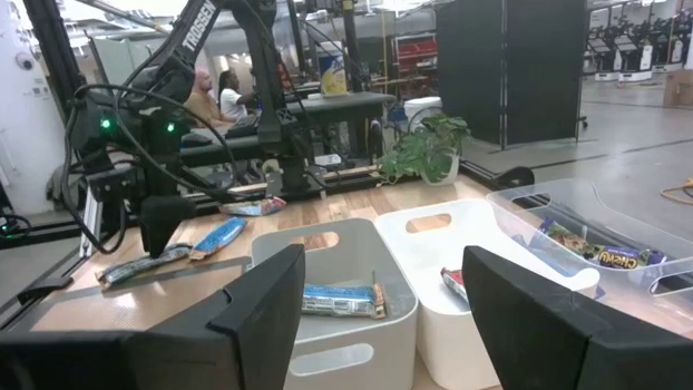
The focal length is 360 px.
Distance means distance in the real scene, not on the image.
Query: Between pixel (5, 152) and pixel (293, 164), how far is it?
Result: Close to 3.445 metres.
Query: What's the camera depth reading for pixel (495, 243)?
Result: Close to 0.408 metres.
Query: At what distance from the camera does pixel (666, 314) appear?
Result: Roughly 0.326 metres.
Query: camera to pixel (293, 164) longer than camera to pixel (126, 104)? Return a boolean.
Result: True
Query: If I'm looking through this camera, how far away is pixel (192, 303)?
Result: Depth: 0.449 metres.
